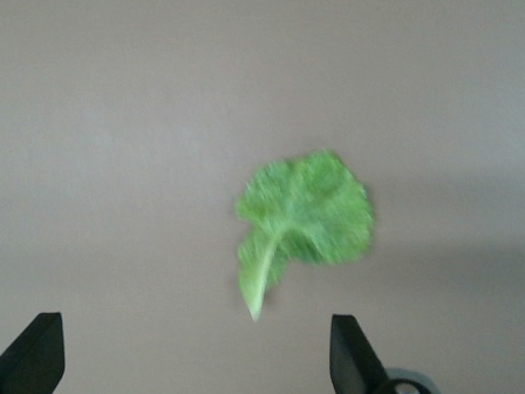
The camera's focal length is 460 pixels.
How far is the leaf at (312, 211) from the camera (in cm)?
46.3
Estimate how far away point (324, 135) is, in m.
0.46
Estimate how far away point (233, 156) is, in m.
0.47
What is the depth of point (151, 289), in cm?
48.7
